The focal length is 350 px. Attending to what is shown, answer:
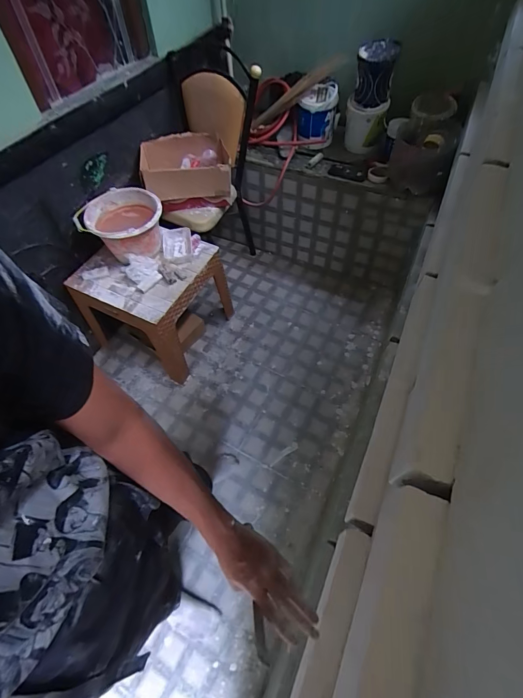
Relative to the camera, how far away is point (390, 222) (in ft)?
5.318

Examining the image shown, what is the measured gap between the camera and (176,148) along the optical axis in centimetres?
150.1

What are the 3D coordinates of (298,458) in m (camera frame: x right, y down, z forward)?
(0.155, 0.456, 1.456)

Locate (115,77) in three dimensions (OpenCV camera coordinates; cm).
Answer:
(-51.6, -95.8, 123.2)

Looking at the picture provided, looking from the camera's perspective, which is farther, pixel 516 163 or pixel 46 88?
pixel 46 88

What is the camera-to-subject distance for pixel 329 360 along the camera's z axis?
1697mm

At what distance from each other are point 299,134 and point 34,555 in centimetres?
183.0

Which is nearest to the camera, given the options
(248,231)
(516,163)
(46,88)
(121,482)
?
(121,482)

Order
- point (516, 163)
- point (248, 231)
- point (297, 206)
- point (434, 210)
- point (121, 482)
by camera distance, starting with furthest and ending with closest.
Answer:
1. point (248, 231)
2. point (297, 206)
3. point (434, 210)
4. point (516, 163)
5. point (121, 482)

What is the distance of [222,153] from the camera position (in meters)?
1.470

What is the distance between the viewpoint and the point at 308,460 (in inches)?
56.93

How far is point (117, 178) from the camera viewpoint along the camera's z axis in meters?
1.447

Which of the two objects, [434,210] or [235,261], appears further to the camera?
[235,261]

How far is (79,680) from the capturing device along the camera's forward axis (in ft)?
1.267

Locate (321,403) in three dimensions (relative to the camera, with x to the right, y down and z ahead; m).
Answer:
(0.271, 0.247, 1.579)

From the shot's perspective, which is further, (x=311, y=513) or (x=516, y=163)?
(x=311, y=513)

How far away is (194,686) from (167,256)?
1472 millimetres

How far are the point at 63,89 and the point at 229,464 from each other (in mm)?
1462

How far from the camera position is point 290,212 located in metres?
1.813

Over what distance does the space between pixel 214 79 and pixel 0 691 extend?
5.643 ft

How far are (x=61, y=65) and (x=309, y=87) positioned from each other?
983 millimetres

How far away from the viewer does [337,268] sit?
2.008 m

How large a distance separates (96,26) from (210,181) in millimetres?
570
